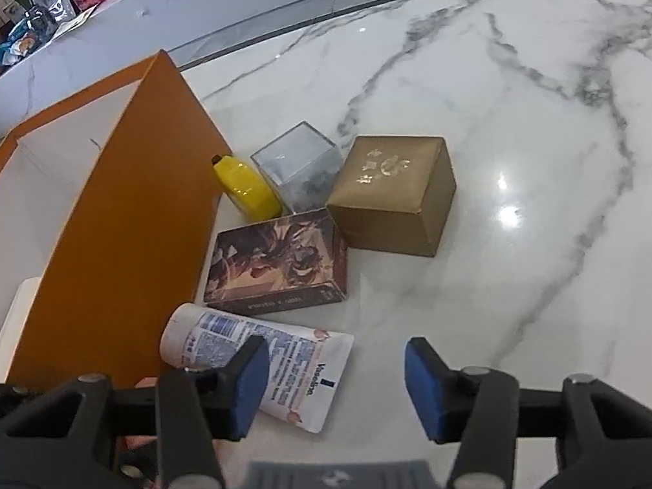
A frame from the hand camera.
Judging by the image, how wide do you think the squat olive-gold cardboard gift box is, in cm? Number only.
7.2
How much distance separates the camera from the squat olive-gold cardboard gift box, in cm? Number only.
26.5
